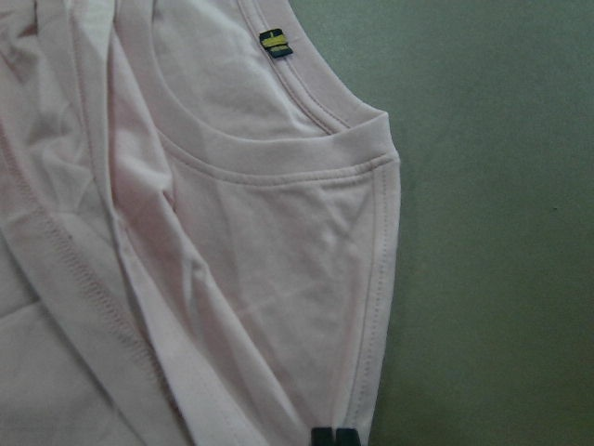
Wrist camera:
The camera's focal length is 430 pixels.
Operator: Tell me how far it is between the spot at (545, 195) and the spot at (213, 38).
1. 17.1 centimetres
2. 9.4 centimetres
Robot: 1
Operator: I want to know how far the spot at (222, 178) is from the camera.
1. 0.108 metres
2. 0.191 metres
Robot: 2
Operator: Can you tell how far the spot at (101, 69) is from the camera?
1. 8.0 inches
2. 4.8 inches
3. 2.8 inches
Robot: 1
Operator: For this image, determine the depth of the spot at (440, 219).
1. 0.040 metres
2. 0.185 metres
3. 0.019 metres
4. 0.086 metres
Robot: 2
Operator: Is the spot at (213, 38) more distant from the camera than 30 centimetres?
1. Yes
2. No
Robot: 2
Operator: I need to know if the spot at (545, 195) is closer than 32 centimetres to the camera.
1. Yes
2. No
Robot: 1
